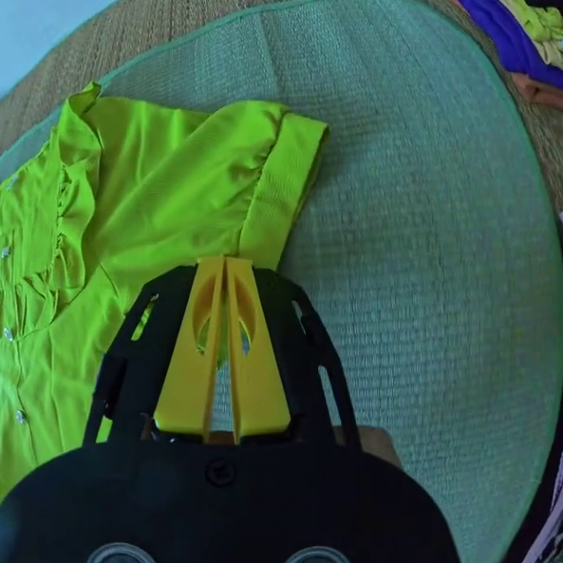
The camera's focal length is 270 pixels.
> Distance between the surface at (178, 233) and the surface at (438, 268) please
It's about 25.2 centimetres.
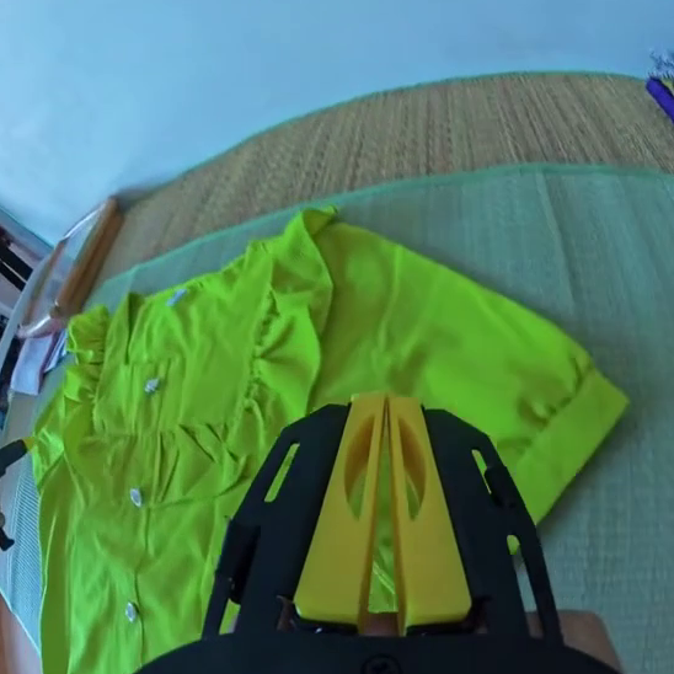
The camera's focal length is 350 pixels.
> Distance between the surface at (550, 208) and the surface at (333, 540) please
It's about 42.0 centimetres.
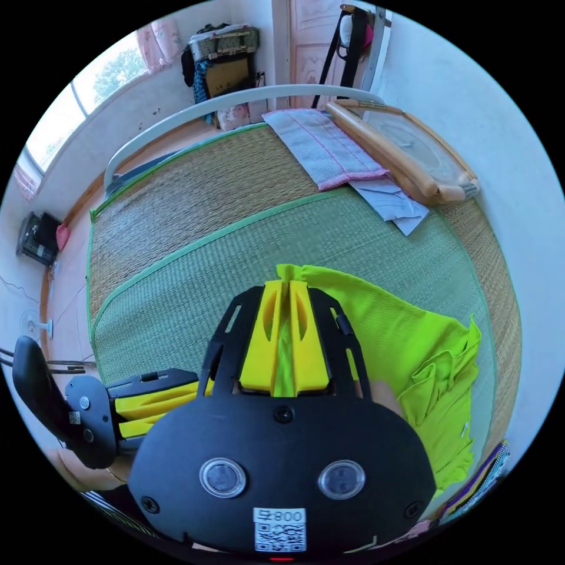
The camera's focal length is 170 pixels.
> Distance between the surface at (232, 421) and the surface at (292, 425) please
It's about 2.0 centimetres.
